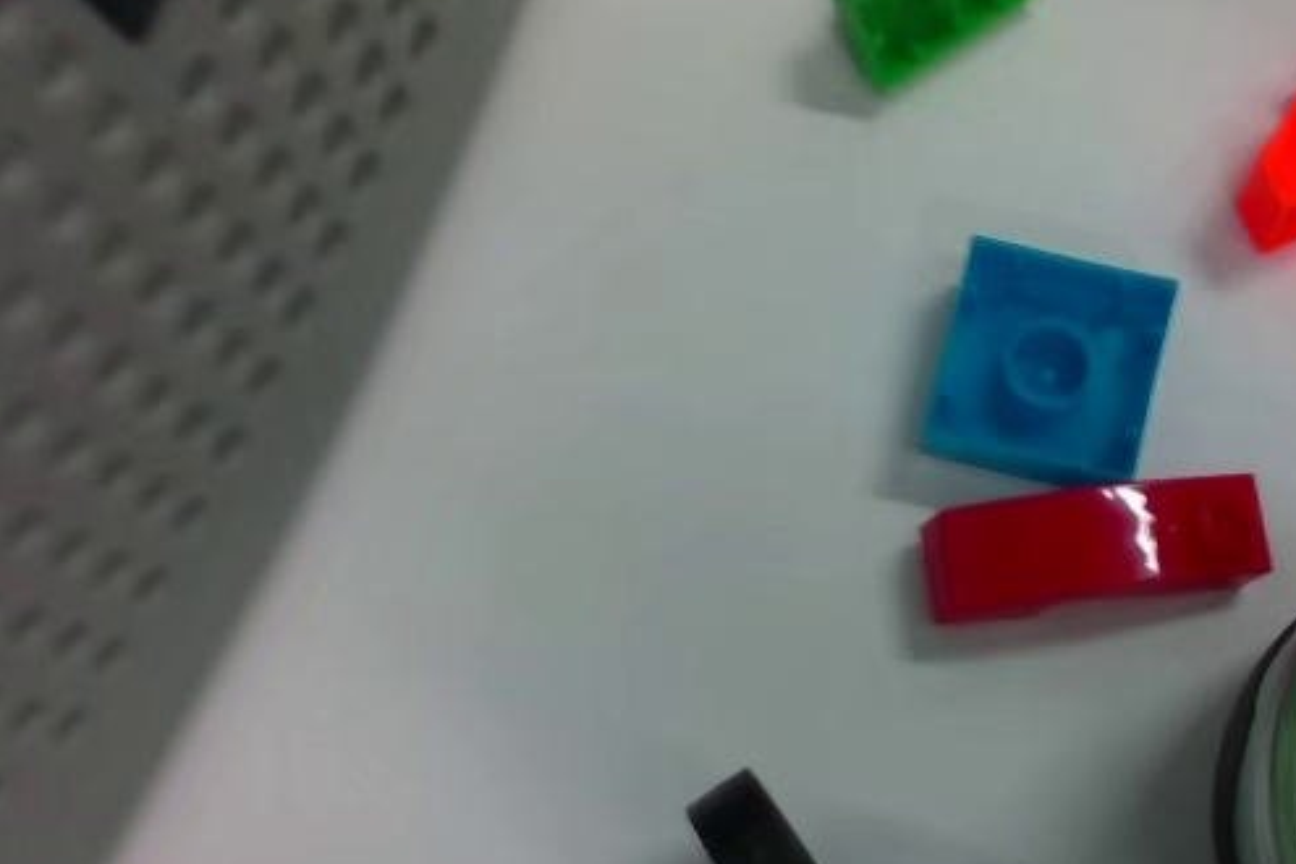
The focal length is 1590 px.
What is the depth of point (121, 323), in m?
0.178
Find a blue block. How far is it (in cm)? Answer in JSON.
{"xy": [1048, 360], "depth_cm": 24.0}
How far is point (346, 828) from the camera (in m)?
0.241
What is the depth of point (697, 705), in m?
0.242
